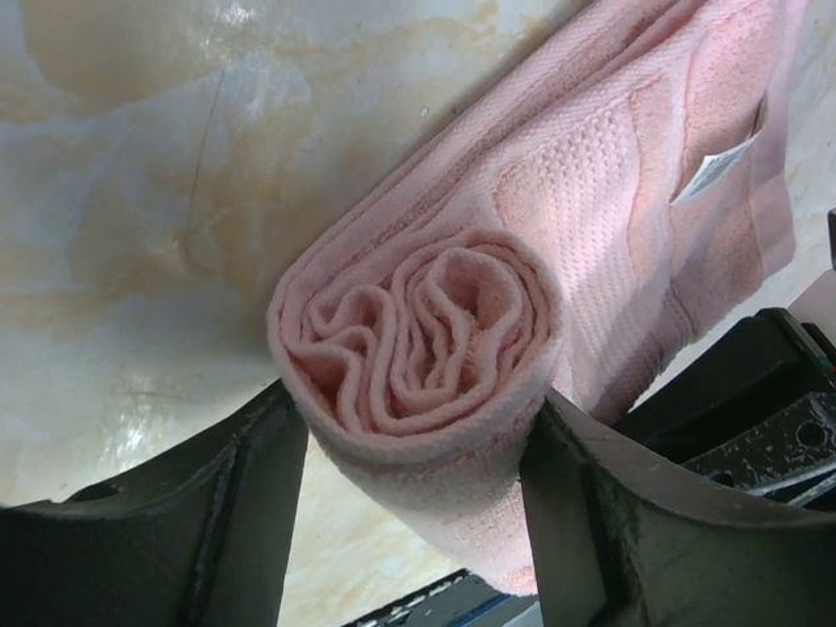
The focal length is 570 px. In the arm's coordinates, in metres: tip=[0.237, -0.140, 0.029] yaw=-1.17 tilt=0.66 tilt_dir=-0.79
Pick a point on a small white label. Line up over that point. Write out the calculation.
Small white label: pixel (715, 170)
Where the gripper would land: (409, 386)
Offset right in the picture ≈ 0.141 m
Offset up in the picture ≈ 0.025 m
Picture right, in the arm's axes = (cos(yaw), sin(yaw)) = (cos(-1.17), sin(-1.17)) = (0.390, -0.921)
Picture up, in the arm's axes = (-sin(yaw), cos(yaw)) = (0.921, 0.390)
Move = offset right × picture right + offset up × picture up = 0.141 × (0.390, -0.921) + 0.025 × (0.921, 0.390) = (0.078, -0.120) m
New position = tip + move = (0.237, -0.140) + (0.078, -0.120) = (0.315, -0.260) m
Distance to move = √(0.078² + (-0.120)²) = 0.143 m
Lined up to begin with (within 0.02 m)? 0.143 ≥ 0.02, so no
